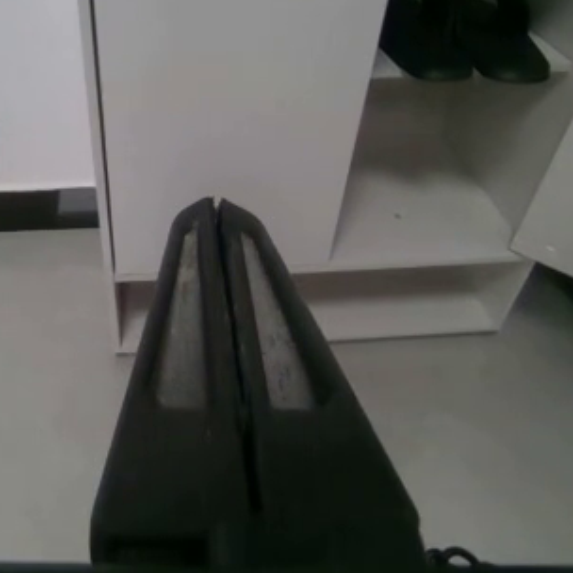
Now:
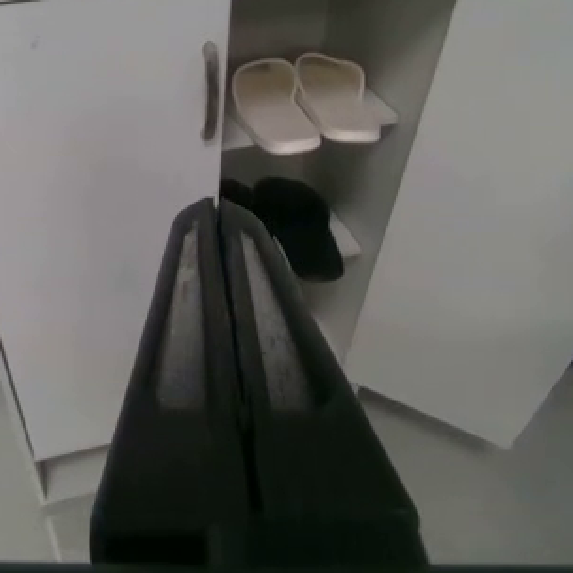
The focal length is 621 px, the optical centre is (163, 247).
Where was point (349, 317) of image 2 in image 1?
[541, 161]
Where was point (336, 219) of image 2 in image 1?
[538, 33]
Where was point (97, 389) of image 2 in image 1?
[211, 176]
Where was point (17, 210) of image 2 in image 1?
out of view
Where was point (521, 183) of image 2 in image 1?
out of view
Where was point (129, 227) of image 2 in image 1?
out of view
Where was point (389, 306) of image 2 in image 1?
out of view
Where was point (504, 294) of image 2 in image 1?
out of view
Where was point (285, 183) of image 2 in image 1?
out of view
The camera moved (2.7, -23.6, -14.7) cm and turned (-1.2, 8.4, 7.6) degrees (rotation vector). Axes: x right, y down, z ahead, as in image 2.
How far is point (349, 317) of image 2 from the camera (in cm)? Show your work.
Match in image 1: (541, 161)
Lens distortion: small
Without the rotation = (541, 161) rotated by (1.2, -8.4, -7.6) degrees = (413, 114)
Disparity in y = 114 - 317 = -203 px
Pixels from centre = 114 - 247 = -133 px
Depth = (focal length * move down - pixels from centre * move ahead) / disparity = (621 * (-23.6) - (-133) * (-14.7)) / (-203) = (-14655.6 - 1955.1) / (-203) = -16610.7 / (-203) = 81.8 cm
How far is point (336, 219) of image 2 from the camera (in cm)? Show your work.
Match in image 1: (538, 33)
Lens distortion: small
Without the rotation = (538, 33) rotated by (1.2, -8.4, -7.6) degrees = (396, -5)
Disparity in y = -5 - 219 = -224 px
Pixels from centre = -5 - 247 = -252 px
Depth = (focal length * move down - pixels from centre * move ahead) / disparity = (621 * (-23.6) - (-252) * (-14.7)) / (-224) = (-14655.6 - 3704.4) / (-224) = -18360 / (-224) = 82.0 cm
